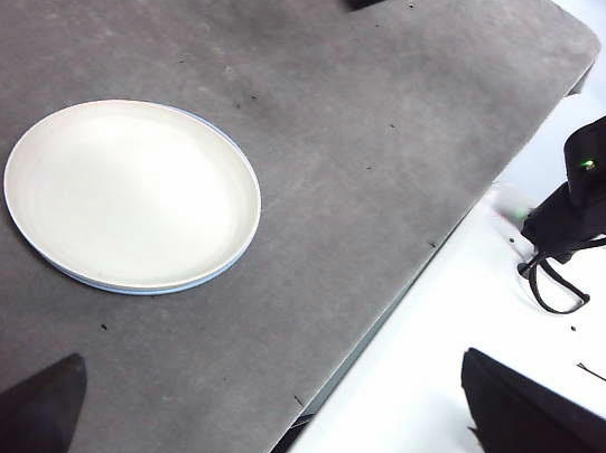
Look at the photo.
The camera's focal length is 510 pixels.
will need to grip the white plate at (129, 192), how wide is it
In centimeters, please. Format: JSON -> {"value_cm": 20.9}
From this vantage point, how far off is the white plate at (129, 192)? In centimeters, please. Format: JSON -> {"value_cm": 44.8}
